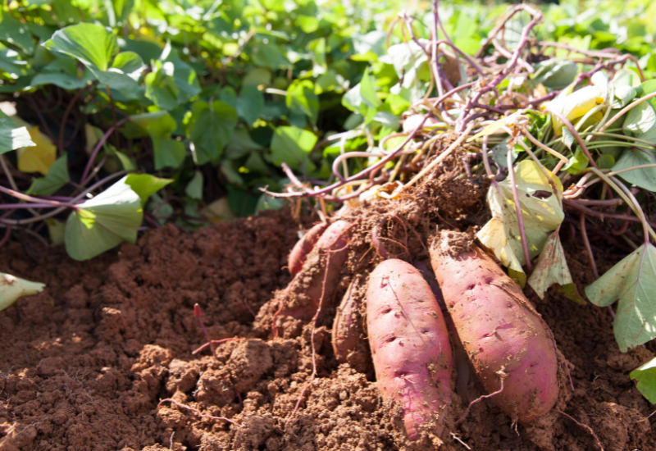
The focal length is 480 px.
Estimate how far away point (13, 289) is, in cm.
45.7
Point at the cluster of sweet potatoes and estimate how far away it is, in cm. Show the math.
Location: (426, 328)
Edge pixels: (289, 261), (557, 382)
Size in pixels = √((557 - 289)² + (382 - 261)²) = 294 px
Real size ≈ 22.9 cm
Distance from the camera = focal length · real size / size in pixels = 480 · 22.9 / 294 = 37.4 cm
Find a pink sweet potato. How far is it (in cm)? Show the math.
Location: (498, 329)
Edge pixels: (443, 232), (544, 412)
Size in pixels = √((544 - 443)² + (412 - 232)²) = 206 px
Real size ≈ 15.7 cm
Distance from the camera = focal length · real size / size in pixels = 480 · 15.7 / 206 = 36.6 cm
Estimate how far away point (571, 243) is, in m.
0.456
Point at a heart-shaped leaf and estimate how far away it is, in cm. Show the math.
Location: (103, 221)
Edge pixels: (67, 252), (137, 194)
Size in pixels = √((137 - 67)² + (252 - 194)²) = 91 px
Real size ≈ 9.3 cm
Distance from the camera = focal length · real size / size in pixels = 480 · 9.3 / 91 = 49.1 cm
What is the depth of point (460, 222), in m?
0.430
